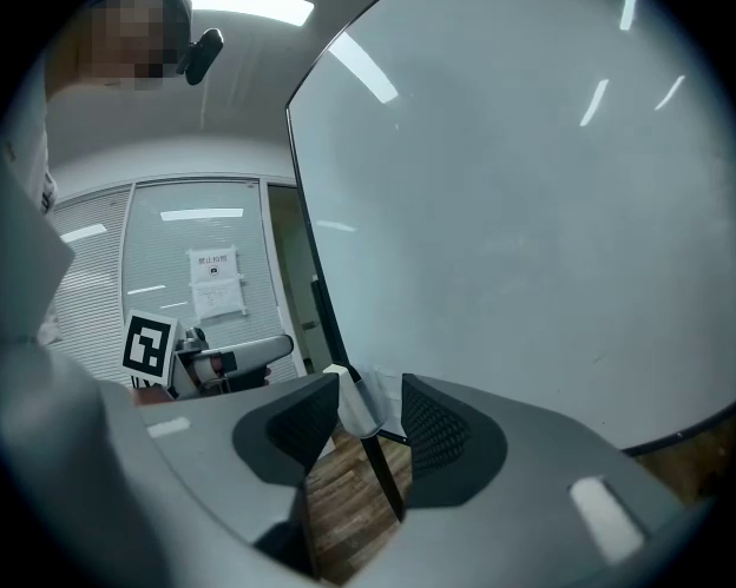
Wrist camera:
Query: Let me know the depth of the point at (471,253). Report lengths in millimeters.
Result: Estimated at 156 mm.
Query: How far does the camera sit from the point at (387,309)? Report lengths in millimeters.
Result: The point at (387,309) sits about 239 mm away.
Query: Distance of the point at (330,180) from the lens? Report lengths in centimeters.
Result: Somewhere near 27.3 cm.
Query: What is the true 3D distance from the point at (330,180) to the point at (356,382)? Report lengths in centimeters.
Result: Best guess: 32.7 cm.
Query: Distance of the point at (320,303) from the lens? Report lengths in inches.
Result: Somewhere near 13.3 in.
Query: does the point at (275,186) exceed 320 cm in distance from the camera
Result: no
